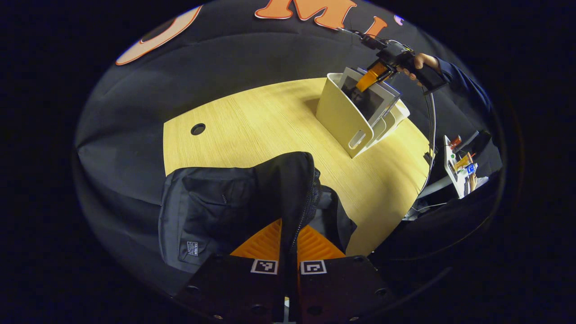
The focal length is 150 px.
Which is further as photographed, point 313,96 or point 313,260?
point 313,96

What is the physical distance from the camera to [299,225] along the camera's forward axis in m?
0.12

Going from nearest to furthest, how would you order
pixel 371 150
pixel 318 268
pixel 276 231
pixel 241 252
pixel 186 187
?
1. pixel 318 268
2. pixel 241 252
3. pixel 276 231
4. pixel 186 187
5. pixel 371 150

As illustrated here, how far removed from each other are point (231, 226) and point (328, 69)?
0.81m

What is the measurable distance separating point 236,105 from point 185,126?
21.0 cm

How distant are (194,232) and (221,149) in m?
0.27

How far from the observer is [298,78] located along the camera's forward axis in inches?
21.93

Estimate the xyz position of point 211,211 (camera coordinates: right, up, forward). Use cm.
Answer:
(-16.5, -11.5, 26.8)

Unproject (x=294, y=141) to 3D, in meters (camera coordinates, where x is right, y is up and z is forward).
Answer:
(0.019, 0.079, 0.420)

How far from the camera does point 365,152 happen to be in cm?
43.7

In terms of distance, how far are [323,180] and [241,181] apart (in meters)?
0.21

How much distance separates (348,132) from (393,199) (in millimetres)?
295

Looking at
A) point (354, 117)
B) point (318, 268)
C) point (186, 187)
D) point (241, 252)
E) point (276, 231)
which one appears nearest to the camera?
point (318, 268)

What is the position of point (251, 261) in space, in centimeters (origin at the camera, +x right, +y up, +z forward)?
(-2.1, -6.5, 6.6)

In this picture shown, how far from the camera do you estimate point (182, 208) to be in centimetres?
24.6

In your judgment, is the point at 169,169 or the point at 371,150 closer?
the point at 169,169

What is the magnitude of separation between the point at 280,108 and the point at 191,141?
333 millimetres

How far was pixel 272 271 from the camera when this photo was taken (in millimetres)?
59

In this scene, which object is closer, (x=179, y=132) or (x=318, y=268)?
(x=318, y=268)

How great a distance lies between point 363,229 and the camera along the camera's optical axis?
1.055 feet

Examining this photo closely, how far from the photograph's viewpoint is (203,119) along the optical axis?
0.43 metres

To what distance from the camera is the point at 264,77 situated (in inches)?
18.53

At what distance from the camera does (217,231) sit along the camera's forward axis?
9.92 inches
